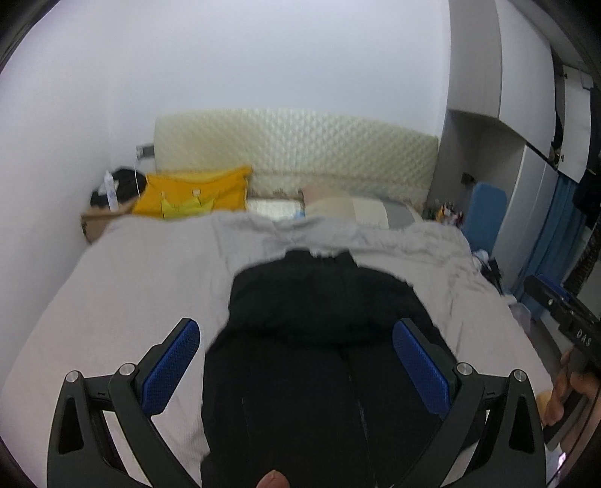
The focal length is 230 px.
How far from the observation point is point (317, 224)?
89.9 cm

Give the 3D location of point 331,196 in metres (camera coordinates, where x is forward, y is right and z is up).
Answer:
(1.120, 0.162, 0.273)

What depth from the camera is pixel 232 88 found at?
102.5cm

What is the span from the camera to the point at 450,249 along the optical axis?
3.051 ft

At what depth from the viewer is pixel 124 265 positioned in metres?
0.651

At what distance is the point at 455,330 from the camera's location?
1.845ft

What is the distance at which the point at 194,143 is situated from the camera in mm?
1107

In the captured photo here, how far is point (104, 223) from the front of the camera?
3.206 feet

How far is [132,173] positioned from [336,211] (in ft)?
4.268

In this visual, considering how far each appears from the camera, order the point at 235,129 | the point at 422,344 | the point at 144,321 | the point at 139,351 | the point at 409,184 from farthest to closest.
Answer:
the point at 409,184 > the point at 235,129 > the point at 144,321 > the point at 139,351 > the point at 422,344

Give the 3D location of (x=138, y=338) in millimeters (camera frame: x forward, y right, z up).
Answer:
(455, -408, -223)

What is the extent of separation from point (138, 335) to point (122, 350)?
0.064 meters

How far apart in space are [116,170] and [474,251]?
7.809 feet

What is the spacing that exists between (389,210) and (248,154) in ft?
2.629

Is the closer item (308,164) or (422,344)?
(422,344)

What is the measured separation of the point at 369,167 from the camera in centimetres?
123.2

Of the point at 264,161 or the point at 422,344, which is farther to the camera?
the point at 264,161
